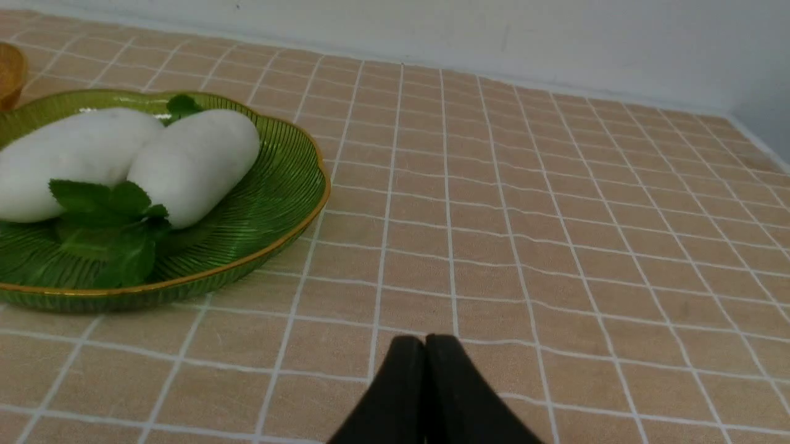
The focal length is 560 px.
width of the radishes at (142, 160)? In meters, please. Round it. 0.06 m
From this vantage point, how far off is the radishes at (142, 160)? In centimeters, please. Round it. 36 cm
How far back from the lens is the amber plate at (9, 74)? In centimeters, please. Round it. 47 cm
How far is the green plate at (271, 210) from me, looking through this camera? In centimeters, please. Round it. 40 cm
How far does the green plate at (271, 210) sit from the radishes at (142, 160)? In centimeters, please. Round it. 9 cm
